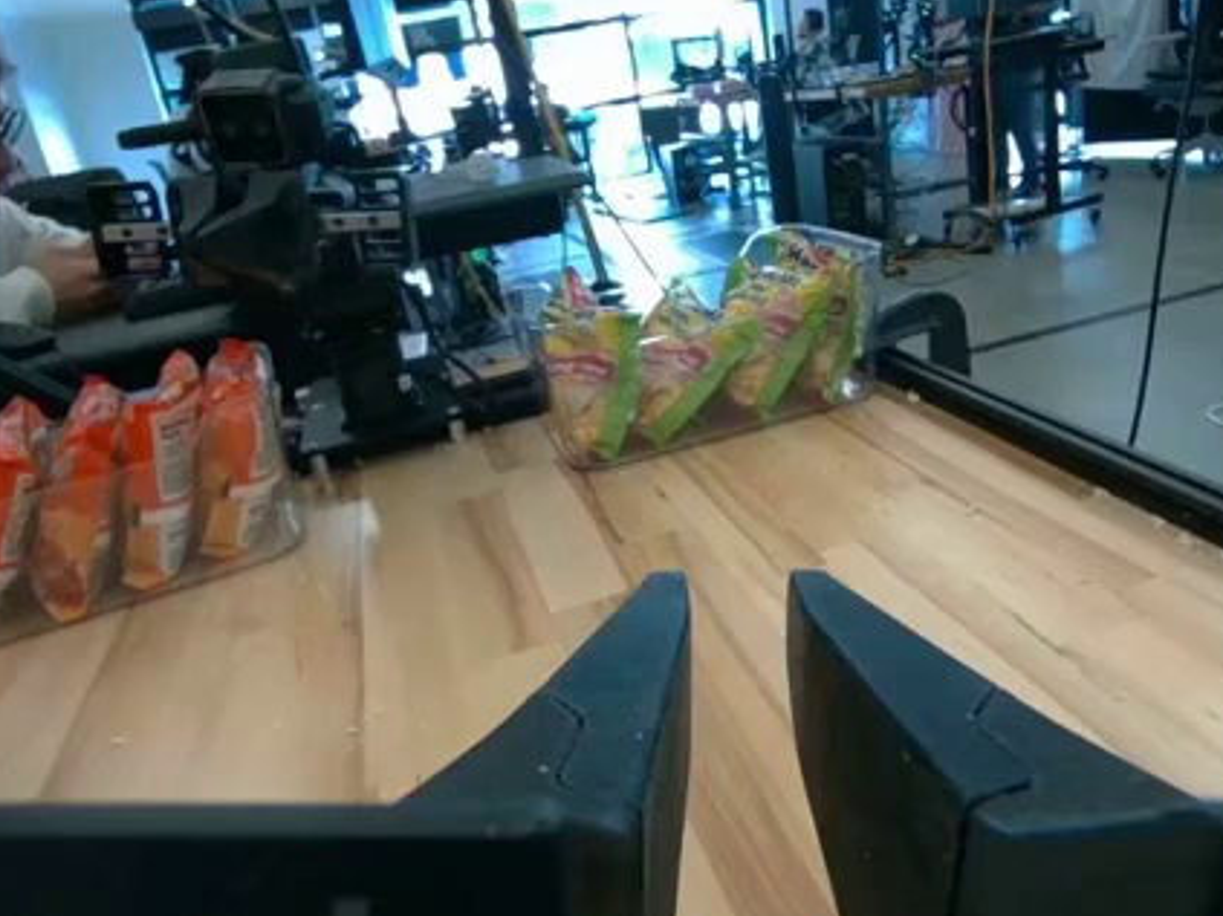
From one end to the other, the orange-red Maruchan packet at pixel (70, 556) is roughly fifteen centimetres.
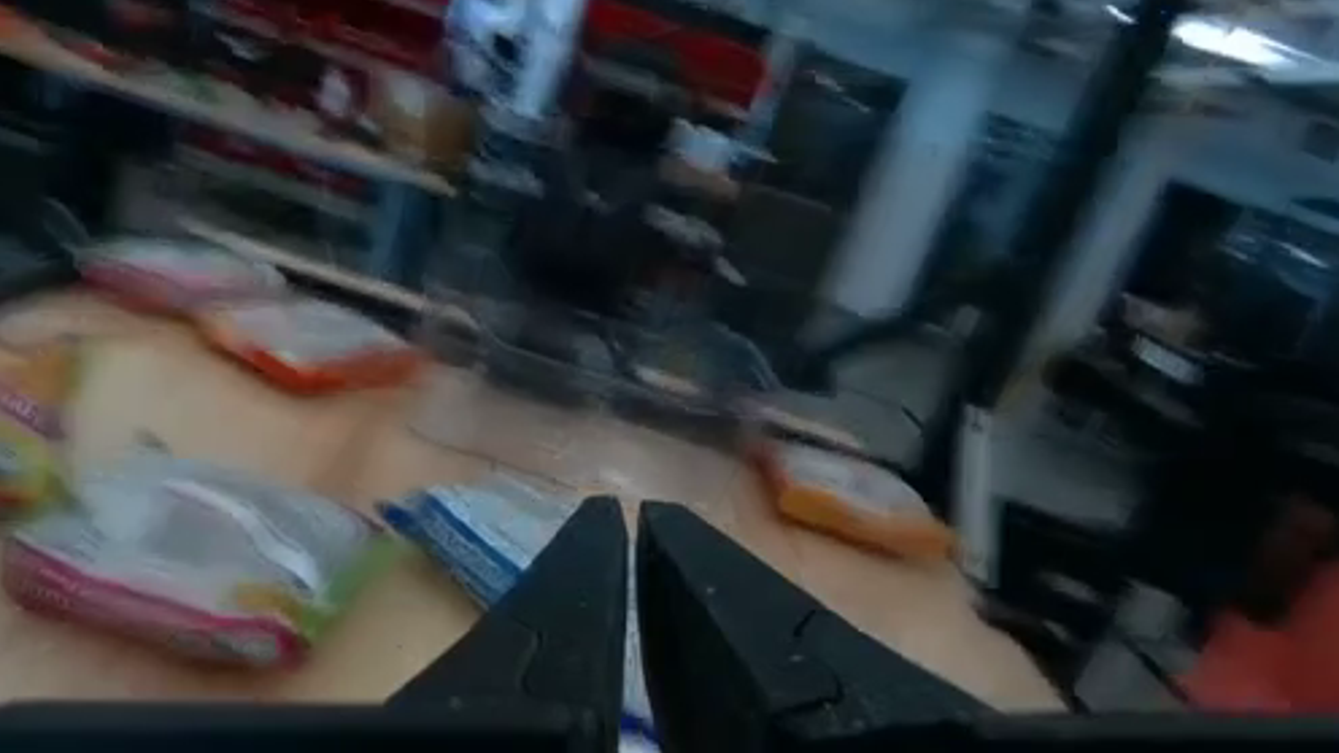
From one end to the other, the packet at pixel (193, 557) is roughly thirteen centimetres.
